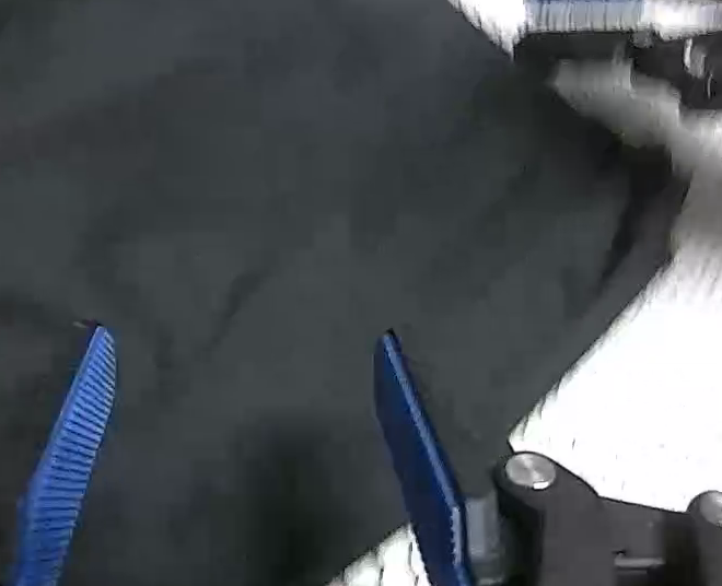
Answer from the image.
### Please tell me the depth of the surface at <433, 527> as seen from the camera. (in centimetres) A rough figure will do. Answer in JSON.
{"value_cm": 9}

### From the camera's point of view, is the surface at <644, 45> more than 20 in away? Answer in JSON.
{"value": false}

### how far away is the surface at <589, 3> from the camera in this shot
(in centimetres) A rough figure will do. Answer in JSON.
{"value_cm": 26}

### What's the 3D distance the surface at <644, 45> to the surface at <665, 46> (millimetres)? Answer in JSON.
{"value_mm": 11}

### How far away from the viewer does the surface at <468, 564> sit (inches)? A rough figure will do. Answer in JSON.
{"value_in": 3}

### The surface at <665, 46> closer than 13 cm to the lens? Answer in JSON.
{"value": false}

